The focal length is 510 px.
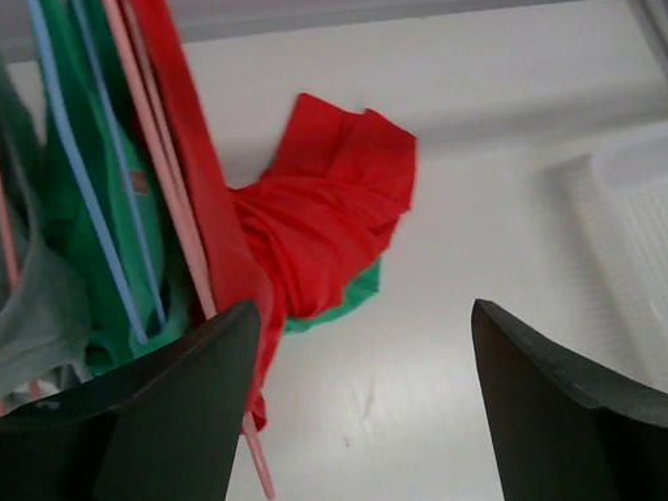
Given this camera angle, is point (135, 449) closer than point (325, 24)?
Yes

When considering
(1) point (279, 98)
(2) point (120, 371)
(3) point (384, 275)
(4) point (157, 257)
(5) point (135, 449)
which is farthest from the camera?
(1) point (279, 98)

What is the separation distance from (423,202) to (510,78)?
230mm

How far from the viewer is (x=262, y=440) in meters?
0.52

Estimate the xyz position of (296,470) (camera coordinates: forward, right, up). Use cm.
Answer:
(51.7, -3.7, -22.2)

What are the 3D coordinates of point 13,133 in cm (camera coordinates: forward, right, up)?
(35.5, -21.4, 7.8)

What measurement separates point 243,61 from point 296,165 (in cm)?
16.2

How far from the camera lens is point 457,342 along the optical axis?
56.8 centimetres

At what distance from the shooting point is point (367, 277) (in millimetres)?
571

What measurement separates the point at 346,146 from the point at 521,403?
51.7cm

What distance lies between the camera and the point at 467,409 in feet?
1.80

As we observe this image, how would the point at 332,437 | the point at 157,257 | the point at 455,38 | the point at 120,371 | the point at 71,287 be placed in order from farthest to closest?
the point at 455,38, the point at 332,437, the point at 71,287, the point at 157,257, the point at 120,371

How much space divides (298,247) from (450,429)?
25.7cm

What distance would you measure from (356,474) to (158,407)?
19.11 inches

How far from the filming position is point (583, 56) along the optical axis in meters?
0.70

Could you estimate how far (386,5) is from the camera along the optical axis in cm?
69.4

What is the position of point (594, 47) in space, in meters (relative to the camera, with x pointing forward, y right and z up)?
(0.712, 0.377, 0.294)

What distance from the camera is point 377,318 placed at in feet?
1.86

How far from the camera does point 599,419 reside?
6.7 centimetres

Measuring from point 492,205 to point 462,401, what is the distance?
238 mm

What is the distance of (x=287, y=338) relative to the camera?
1.814 ft

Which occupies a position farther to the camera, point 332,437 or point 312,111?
point 312,111

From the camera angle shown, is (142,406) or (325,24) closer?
(142,406)
